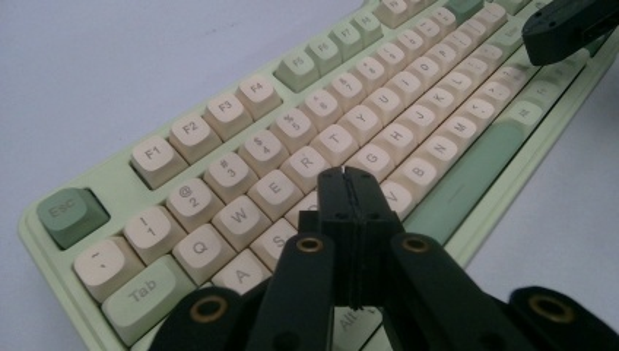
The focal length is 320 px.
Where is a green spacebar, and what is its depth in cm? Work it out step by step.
Pixel: (440, 214)
Edges: (451, 169), (481, 195)
Size in the image = sqrt((481 - 451)**2 + (195 - 169)**2) = 40 px
True size ~ 1.7 cm
Depth = focal length * true size / size in the image = 320 * 1.7 / 40 = 13.6 cm
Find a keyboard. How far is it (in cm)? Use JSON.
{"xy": [410, 98], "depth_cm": 17.1}
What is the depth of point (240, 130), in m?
0.15
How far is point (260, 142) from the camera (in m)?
0.14
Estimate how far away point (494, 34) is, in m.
0.20
